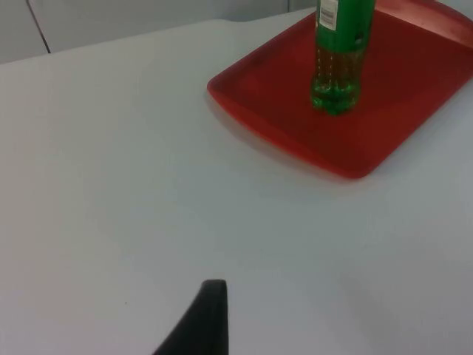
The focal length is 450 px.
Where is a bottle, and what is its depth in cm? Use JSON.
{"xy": [344, 20], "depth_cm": 47.5}
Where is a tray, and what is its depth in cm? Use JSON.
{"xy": [419, 55], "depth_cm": 65.6}
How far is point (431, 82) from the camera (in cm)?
61.5
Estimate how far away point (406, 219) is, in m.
0.476
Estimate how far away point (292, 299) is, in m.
0.424
